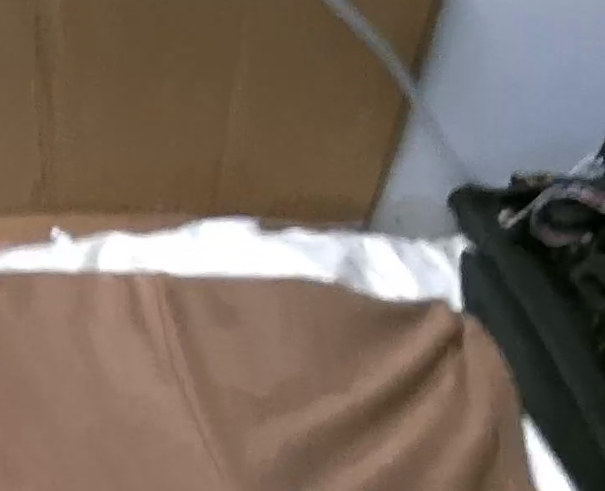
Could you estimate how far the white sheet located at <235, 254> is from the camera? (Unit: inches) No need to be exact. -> 14 inches.
